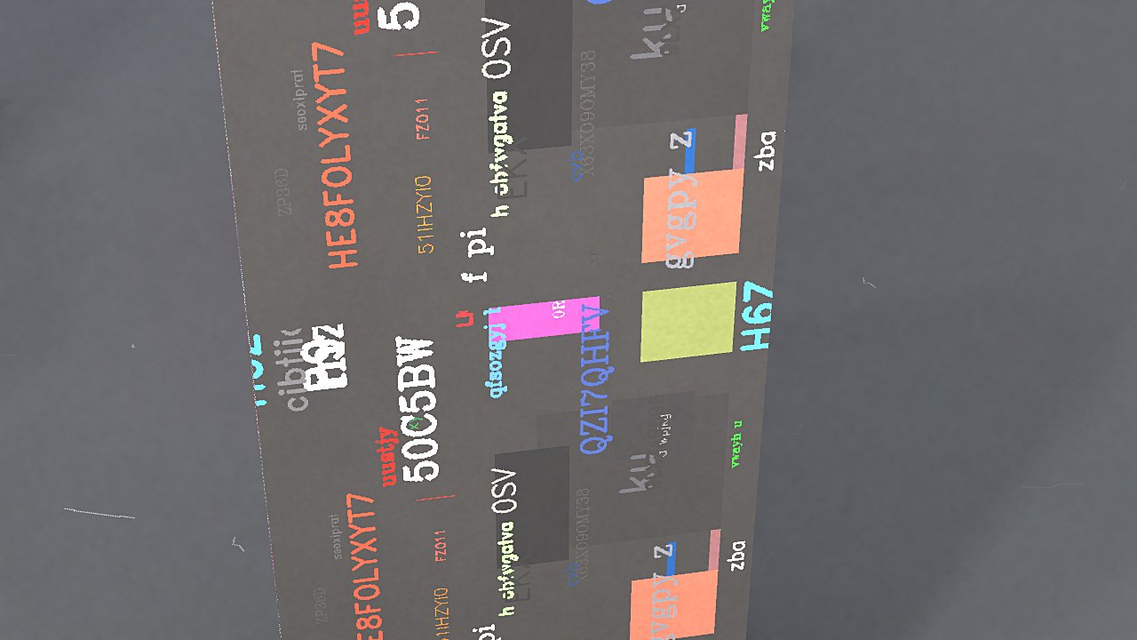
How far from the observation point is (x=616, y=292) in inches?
10.42

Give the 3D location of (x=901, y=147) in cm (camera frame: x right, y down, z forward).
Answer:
(9.0, -4.7, 54.2)

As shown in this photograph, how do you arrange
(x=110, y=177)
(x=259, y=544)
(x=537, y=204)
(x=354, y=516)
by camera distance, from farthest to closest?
1. (x=110, y=177)
2. (x=259, y=544)
3. (x=354, y=516)
4. (x=537, y=204)

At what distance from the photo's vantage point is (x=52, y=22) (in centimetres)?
59.9

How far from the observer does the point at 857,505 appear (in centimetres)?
42.2

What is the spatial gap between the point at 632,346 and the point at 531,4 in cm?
5.4

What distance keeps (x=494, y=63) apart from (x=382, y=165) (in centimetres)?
1.9

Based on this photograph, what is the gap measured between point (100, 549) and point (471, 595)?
0.144 meters

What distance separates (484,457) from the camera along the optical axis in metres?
0.276

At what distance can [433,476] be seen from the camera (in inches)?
10.89

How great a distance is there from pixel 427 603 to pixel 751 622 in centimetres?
11.9

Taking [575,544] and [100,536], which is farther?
[100,536]

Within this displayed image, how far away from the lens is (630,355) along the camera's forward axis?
27.1cm

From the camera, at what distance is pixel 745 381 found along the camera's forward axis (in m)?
0.278

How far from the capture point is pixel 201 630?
390mm

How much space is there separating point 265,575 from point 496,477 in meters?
0.138

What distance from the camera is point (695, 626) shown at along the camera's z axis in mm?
303

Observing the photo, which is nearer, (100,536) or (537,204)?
(537,204)

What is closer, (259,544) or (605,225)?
(605,225)

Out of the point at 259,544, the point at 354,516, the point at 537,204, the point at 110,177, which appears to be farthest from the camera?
the point at 110,177

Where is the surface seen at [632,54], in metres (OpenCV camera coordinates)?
(0.008, -0.032, 0.245)

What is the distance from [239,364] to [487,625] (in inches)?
7.13

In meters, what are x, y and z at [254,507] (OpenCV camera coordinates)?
(-0.066, 0.039, 0.420)
